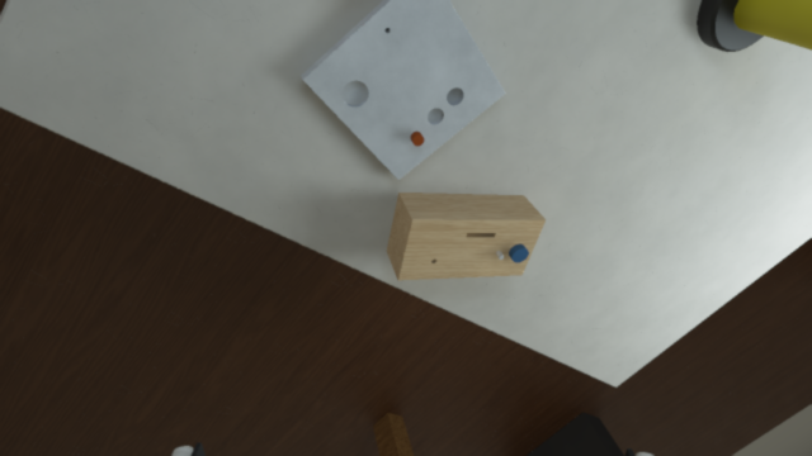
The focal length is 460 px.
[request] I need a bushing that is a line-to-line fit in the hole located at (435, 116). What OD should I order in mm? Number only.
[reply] 16
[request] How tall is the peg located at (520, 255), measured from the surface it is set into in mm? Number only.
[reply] 8
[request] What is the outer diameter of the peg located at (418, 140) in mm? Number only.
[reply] 11
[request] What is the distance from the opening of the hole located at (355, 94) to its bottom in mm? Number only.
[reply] 5
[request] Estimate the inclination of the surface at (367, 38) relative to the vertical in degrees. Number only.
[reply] 90
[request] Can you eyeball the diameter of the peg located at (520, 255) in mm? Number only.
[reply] 20
